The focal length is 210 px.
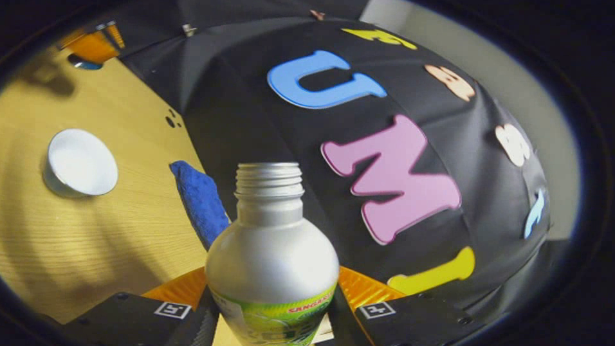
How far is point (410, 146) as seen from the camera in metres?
0.515

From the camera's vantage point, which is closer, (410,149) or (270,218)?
(270,218)

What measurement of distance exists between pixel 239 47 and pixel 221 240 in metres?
0.624

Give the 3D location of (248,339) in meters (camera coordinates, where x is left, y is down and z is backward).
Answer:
(0.030, 0.116, -0.082)

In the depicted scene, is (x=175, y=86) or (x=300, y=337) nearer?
(x=300, y=337)

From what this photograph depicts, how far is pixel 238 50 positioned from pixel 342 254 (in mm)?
721

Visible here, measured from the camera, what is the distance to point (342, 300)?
86 mm

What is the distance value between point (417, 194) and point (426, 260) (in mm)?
220

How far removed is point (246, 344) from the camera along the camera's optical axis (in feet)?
0.285

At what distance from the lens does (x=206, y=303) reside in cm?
7.2

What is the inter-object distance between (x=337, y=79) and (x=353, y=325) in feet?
2.049

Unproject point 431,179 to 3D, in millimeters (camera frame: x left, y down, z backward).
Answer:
(-350, 11, -501)

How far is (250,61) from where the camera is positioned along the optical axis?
0.513 m

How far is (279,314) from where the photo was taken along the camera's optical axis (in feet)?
0.233

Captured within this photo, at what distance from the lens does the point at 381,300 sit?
0.081m

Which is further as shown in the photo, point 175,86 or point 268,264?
point 175,86

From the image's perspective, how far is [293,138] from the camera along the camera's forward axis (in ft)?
1.792
